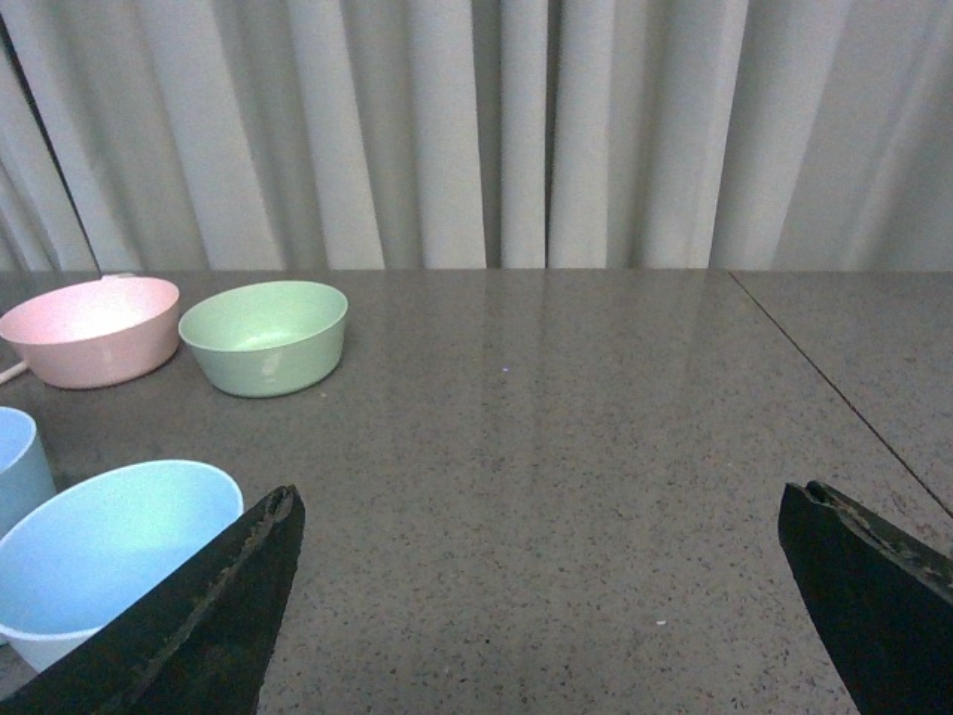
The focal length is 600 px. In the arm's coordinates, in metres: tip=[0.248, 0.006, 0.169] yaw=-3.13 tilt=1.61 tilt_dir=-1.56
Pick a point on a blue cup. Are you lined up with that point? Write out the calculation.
Blue cup: at (104, 551)
Spot straight below the gripper: below the image
Error right in the image ≈ -0.157 m
Error up in the image ≈ 0.090 m
Image right, in the arm's axes = (cos(yaw), sin(yaw)) = (cos(-3.13), sin(-3.13)) = (-1.000, -0.012)
Image up, in the arm's axes = (-sin(yaw), cos(yaw)) = (0.012, -1.000)
Move = error right × image right + error up × image up = -0.157 × (-1.000, -0.012) + 0.090 × (0.012, -1.000) = (0.158, -0.088) m
Target = tip + move = (0.248, 0.006) + (0.158, -0.088) = (0.406, -0.082) m
Distance to move = √(0.158² + (-0.088)²) = 0.181 m
Lined up (within 0.02 m)? 0.181 ≥ 0.02, so no
